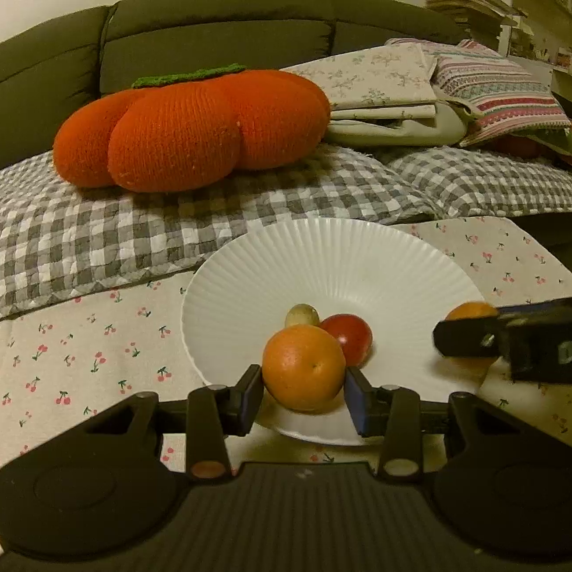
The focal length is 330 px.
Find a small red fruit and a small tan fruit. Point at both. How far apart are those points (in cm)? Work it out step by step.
Small red fruit: pixel (350, 336), depth ≈ 20.2 cm
Small tan fruit: pixel (301, 314), depth ≈ 22.4 cm
Offset across the image ≈ 3.3 cm
Depth offset = 22.4 - 20.2 = 2.2 cm
Distance = sqrt(offset across the image^2 + depth offset^2) = sqrt(3.3^2 + 2.2^2) = 4.0 cm
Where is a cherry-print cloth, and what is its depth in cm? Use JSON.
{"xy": [66, 352], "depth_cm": 21.6}
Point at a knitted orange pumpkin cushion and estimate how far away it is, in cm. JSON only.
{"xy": [189, 132], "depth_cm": 25.0}
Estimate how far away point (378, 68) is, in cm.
48.9
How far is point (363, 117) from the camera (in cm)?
47.2
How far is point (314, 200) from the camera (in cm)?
33.5
